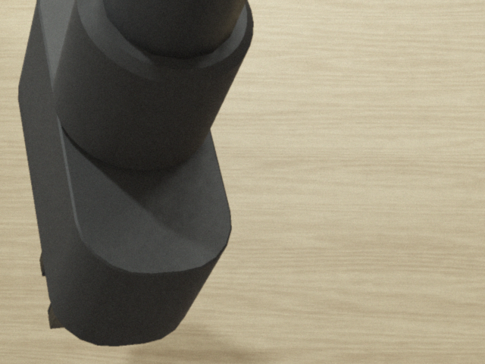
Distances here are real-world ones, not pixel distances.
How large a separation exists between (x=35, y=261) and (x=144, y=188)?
250mm

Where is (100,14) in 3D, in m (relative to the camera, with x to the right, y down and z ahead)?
(-0.041, -0.048, 0.326)

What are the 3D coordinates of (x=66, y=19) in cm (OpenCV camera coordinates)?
(-6.0, -5.5, 39.0)

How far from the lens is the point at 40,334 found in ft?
1.93

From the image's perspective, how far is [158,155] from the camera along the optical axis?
35.8 cm

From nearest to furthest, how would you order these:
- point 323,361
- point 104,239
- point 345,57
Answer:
point 104,239 < point 323,361 < point 345,57

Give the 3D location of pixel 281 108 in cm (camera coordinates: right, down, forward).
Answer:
(2.1, -3.9, 61.3)

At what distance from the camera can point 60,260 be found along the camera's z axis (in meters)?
0.38

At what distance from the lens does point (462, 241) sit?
0.59m

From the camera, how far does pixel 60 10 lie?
0.39 m

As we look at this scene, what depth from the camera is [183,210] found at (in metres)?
0.36

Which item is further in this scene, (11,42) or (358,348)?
(11,42)

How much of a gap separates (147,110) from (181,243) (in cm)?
4.7

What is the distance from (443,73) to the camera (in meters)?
0.61

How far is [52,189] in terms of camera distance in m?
0.38

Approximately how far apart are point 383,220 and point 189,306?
0.732 ft

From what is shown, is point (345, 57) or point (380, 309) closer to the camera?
point (380, 309)

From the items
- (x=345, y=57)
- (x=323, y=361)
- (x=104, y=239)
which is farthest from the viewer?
(x=345, y=57)

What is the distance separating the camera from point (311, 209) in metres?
0.60

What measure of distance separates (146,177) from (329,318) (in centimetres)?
23.7

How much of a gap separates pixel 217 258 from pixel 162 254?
0.02 metres

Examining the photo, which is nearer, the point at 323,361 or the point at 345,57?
the point at 323,361
